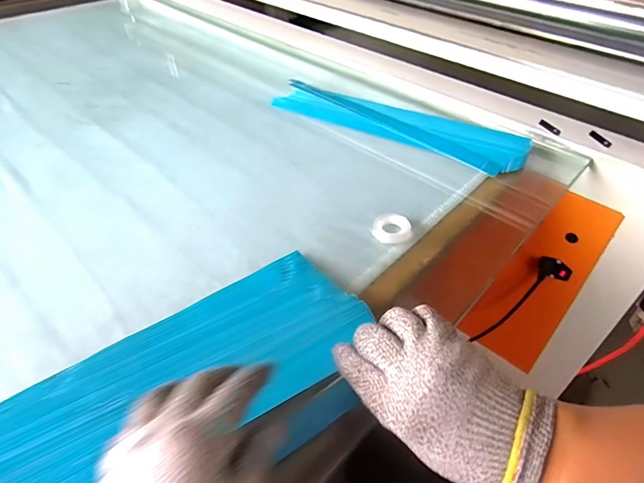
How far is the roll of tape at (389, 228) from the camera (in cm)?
47.5
